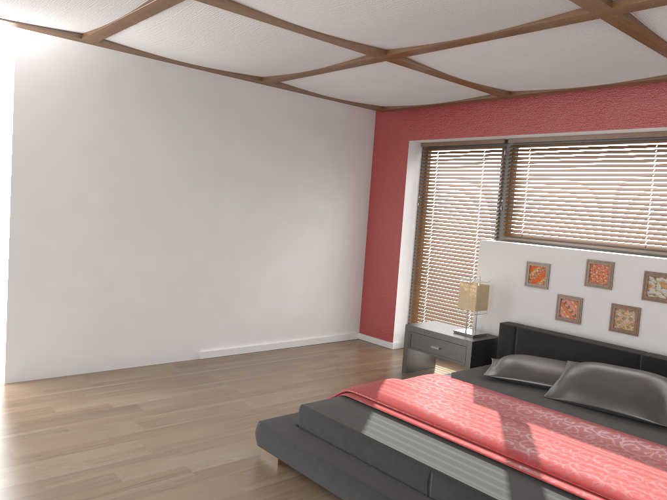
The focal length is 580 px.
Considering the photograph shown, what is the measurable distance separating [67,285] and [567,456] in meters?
3.49

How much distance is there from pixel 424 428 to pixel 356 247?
338 cm

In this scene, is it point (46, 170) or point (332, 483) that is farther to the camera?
point (46, 170)

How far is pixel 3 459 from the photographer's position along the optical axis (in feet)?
9.65

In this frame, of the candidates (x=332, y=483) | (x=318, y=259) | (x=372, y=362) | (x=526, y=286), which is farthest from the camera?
(x=318, y=259)

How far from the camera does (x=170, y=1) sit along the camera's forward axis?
2.94m

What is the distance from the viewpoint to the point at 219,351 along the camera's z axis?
5.14 m

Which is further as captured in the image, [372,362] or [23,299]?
[372,362]

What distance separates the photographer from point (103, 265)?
442 cm

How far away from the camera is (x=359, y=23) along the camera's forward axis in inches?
117

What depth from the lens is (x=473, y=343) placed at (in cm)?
454

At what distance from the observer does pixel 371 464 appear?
9.00ft

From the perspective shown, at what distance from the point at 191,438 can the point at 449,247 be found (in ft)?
10.4

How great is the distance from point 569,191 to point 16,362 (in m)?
4.37

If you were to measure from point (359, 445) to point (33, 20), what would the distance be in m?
3.05

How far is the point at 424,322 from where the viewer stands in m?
5.19

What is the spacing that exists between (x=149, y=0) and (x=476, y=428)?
8.88 feet

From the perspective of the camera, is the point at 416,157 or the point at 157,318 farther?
the point at 416,157

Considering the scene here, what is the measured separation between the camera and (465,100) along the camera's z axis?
489 centimetres

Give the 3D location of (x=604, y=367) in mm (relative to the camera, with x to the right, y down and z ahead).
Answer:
(1654, 717, 3547)

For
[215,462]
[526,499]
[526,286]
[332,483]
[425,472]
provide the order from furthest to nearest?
[526,286], [215,462], [332,483], [425,472], [526,499]

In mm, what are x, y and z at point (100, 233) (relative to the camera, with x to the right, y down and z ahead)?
(-1758, -123, 4382)

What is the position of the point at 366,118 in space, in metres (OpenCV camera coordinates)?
(0.35, -1.36, 6.04)
